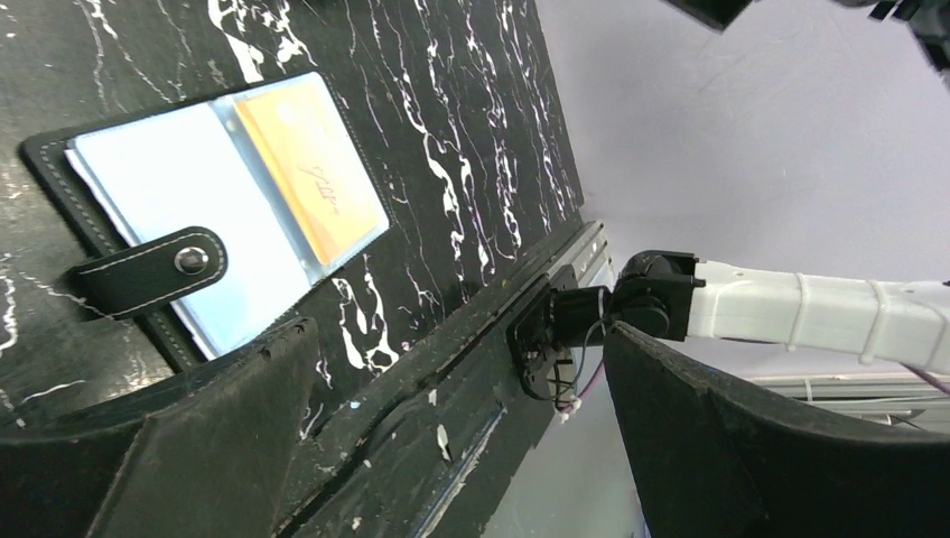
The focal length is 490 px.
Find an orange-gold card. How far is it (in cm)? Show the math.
Location: (301, 140)
Edges: (274, 89), (358, 240)
Size in the image = sqrt((358 - 274)^2 + (240 - 89)^2) = 173 px
True size: about 8.7 cm
Distance = focal length * true size / size in the image = 490 * 8.7 / 173 = 24.6 cm
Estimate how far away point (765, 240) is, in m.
0.663
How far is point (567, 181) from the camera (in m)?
0.661
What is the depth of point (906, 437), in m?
0.053
